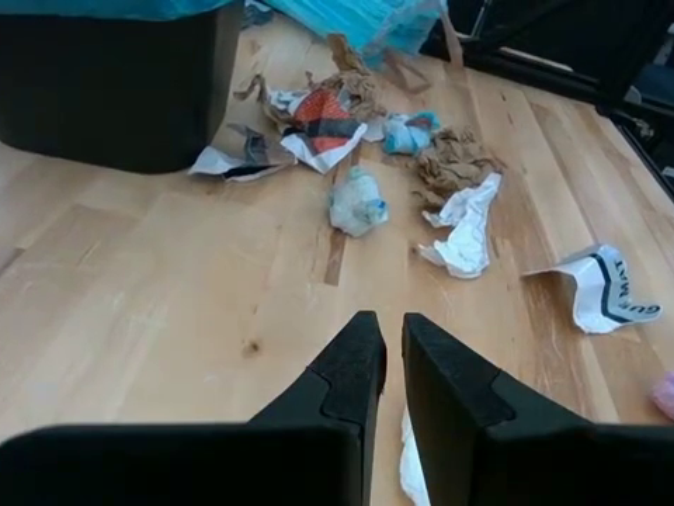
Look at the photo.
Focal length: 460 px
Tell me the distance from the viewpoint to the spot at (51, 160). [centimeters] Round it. Approximately 31 centimeters.
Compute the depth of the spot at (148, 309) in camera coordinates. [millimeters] 245 millimeters.
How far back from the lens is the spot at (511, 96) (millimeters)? Its depth is about 633 millimeters.
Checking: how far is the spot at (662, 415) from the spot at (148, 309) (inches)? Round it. Around 12 inches.
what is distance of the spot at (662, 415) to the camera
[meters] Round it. Somewhere near 0.27 meters.
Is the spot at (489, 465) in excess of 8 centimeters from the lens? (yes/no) no
